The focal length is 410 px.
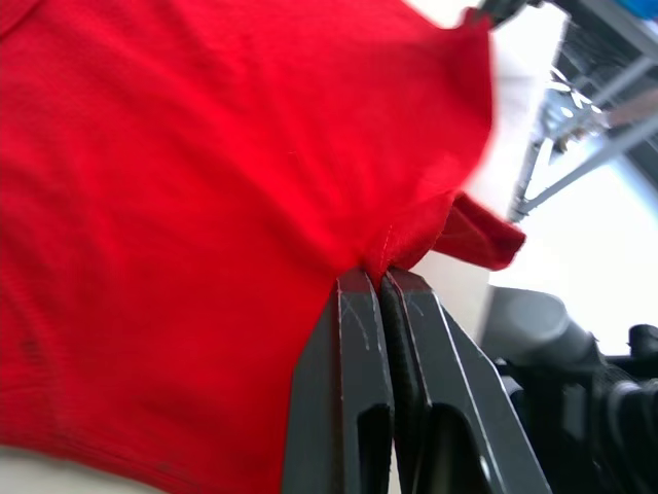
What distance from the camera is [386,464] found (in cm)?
5.9

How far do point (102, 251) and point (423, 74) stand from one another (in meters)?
0.268

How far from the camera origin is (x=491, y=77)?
1.117 feet

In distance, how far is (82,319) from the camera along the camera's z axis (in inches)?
5.80

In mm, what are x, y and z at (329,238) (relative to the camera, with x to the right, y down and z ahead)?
(0, -4, 209)

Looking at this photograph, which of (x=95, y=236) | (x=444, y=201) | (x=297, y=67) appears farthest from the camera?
(x=297, y=67)

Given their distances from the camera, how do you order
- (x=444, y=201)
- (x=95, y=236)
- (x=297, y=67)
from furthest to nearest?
(x=297, y=67) > (x=95, y=236) > (x=444, y=201)

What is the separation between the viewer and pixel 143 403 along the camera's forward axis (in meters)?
0.142

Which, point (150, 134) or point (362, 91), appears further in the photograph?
point (362, 91)

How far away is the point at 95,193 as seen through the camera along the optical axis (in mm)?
171

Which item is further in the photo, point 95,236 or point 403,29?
point 403,29

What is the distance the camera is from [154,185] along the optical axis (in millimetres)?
186

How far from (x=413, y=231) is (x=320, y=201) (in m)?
0.127

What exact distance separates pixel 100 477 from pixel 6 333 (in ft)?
0.194

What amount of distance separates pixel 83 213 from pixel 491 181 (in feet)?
0.868

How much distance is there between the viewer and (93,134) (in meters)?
0.185

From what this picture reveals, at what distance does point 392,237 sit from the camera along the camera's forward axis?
9.6 cm

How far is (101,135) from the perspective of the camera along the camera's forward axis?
7.35 inches

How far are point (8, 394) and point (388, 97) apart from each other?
0.881ft

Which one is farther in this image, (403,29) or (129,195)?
(403,29)

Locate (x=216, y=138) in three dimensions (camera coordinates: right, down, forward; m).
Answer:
(-0.059, -0.056, 0.212)

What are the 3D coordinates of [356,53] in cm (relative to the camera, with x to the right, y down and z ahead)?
(2.1, -14.4, 30.1)

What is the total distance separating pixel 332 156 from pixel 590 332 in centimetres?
29.3
